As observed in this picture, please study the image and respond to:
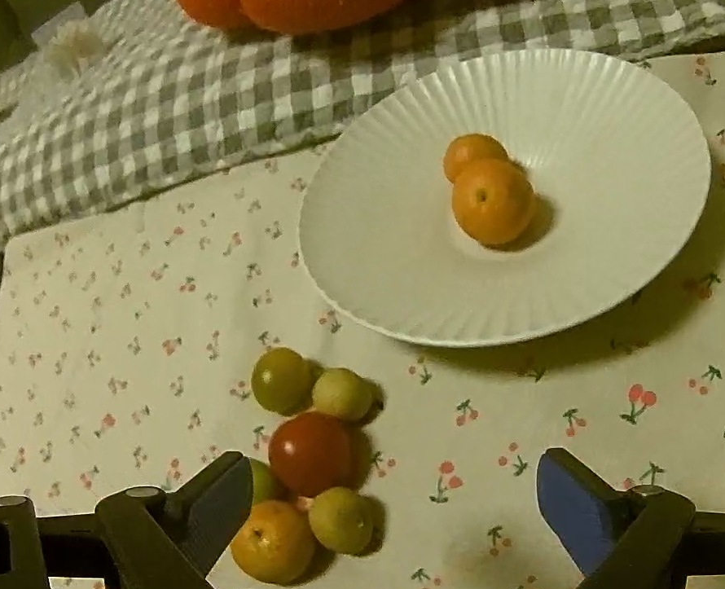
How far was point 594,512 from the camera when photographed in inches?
3.73

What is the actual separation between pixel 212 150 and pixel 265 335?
18.7 centimetres

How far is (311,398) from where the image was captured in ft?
0.975

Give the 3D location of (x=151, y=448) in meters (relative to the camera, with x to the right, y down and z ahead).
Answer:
(-0.121, 0.086, 0.325)

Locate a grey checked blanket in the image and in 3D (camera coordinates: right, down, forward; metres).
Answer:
(313, 77), at (-0.037, -0.156, 0.421)

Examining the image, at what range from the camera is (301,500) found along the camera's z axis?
264 mm

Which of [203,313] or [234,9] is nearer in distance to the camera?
[203,313]

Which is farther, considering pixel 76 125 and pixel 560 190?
pixel 76 125

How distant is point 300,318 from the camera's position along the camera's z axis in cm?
33.6

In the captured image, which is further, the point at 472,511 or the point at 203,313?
the point at 203,313

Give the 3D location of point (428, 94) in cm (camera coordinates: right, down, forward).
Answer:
(4.0, -12.5, 36.4)

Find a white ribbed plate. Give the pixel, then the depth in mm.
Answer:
(624, 208), 273 mm

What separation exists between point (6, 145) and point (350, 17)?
434 mm

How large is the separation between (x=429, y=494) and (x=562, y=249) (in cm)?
13.2

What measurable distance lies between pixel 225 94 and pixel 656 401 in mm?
373

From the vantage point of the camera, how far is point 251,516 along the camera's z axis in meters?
0.239

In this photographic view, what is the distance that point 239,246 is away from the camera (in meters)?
0.393

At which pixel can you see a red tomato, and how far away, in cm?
(311, 450), 25.3 cm

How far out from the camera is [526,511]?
0.223 meters

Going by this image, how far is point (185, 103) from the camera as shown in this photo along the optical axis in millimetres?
461
